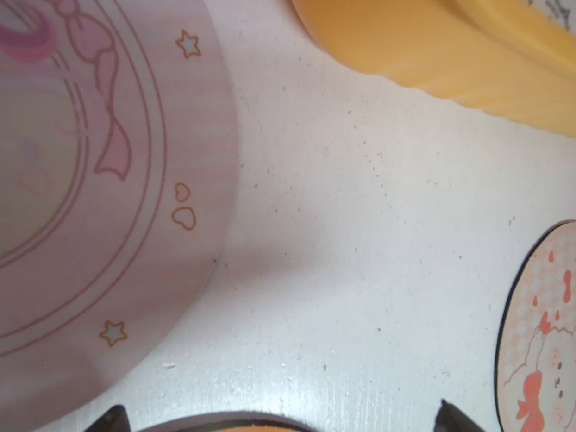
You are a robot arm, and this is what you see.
Input: Before grasping, the arm should get the pink coaster at [1, 192] into the image centre. Should the camera yaw left or right?
a) right b) left
Output: b) left
Input: Someone directly behind the camera, looking where it looks, wants to face the pink coaster at [1, 192]. Should they turn left or right?
a) right b) left
Output: b) left
